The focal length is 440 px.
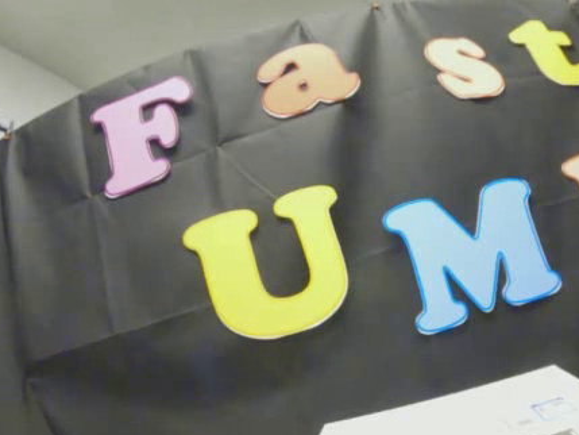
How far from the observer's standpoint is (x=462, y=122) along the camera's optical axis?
3.290ft

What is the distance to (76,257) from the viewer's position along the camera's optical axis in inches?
37.91

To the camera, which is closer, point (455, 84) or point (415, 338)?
point (415, 338)

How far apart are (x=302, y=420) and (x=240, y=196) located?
58.0 cm

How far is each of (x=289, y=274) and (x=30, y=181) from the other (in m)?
0.787

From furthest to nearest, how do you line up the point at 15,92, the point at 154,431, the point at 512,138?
the point at 15,92, the point at 512,138, the point at 154,431

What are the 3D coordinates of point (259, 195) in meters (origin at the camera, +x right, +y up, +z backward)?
(-0.068, 0.060, -0.997)

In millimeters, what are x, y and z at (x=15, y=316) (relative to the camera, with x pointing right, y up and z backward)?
(-661, -221, -863)

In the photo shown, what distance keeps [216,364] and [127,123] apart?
77.2 centimetres

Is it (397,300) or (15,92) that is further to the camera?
(15,92)

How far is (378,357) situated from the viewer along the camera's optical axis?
0.816 m

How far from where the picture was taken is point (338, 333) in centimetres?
84.3

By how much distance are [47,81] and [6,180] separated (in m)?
1.811

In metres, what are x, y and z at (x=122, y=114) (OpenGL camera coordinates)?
(-0.462, 0.357, -1.140)

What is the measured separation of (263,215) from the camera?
97.4 centimetres

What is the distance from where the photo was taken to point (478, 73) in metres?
1.056

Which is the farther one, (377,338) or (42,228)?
(42,228)

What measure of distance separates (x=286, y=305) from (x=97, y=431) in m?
0.533

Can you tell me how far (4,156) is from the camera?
108.7 cm

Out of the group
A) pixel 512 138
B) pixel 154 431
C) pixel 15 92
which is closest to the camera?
pixel 154 431

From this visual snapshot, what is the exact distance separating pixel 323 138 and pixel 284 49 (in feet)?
1.280

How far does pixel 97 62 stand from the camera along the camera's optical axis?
258.5cm

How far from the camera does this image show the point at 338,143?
40.14 inches
